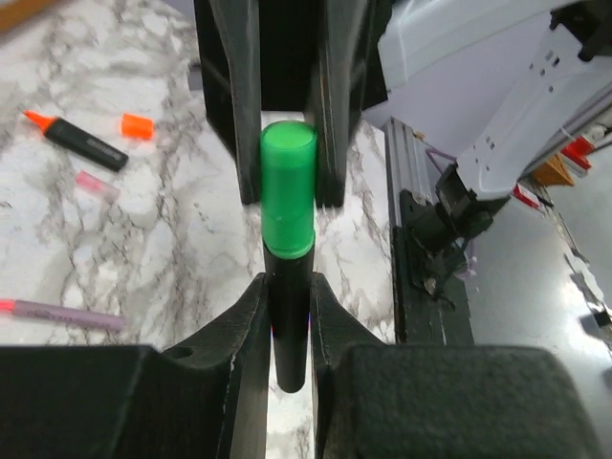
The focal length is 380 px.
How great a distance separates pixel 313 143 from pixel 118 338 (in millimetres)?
280

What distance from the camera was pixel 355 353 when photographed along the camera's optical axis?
35mm

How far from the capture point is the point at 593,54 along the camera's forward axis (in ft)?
0.987

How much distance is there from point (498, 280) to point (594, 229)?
69.6 centimetres

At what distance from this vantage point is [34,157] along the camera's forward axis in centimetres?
35.2

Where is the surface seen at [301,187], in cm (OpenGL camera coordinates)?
(-0.2, 1.2, -10.1)

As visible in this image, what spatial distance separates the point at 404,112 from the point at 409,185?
18.8 centimetres

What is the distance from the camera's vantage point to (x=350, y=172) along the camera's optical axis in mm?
609

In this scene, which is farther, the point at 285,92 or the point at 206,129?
the point at 206,129

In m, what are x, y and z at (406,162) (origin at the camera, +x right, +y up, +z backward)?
(0.189, 0.140, -0.727)

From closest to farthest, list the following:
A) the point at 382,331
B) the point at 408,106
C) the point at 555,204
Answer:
the point at 382,331
the point at 408,106
the point at 555,204

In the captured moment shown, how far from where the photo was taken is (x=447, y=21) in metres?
0.246

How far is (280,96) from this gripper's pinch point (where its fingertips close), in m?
0.083

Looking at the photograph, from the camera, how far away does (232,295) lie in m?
0.378

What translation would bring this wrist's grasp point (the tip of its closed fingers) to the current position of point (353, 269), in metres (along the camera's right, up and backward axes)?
(0.064, -0.027, -0.339)

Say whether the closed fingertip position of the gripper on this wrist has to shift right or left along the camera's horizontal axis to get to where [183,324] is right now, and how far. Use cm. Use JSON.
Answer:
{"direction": "left", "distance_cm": 10.7}

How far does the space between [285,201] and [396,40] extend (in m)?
0.194

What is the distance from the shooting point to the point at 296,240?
11.3 centimetres

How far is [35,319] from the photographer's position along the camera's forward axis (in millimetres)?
281

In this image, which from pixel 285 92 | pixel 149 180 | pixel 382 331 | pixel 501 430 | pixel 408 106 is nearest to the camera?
pixel 501 430

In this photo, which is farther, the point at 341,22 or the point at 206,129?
the point at 206,129

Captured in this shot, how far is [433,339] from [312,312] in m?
0.428

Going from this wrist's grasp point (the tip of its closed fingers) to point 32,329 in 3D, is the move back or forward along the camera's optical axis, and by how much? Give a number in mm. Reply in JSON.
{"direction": "forward", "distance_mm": 127}

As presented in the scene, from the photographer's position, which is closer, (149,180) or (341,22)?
(341,22)

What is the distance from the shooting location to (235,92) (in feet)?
0.338

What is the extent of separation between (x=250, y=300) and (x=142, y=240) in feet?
0.943

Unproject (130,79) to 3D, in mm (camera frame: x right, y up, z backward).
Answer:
(-228, 196, -473)
